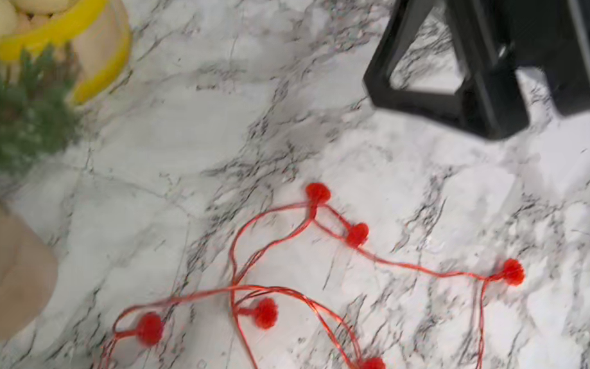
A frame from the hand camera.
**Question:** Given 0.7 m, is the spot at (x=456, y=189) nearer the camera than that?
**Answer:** yep

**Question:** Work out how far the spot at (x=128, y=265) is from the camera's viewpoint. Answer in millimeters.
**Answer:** 301 mm or so.

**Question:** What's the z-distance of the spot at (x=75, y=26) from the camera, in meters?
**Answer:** Approximately 0.333 m.

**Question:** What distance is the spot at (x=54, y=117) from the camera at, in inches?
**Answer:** Depth: 4.9 in.

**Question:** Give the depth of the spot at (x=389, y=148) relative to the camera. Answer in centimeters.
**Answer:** Roughly 36.7 cm.

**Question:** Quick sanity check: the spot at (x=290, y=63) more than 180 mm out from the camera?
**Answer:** yep

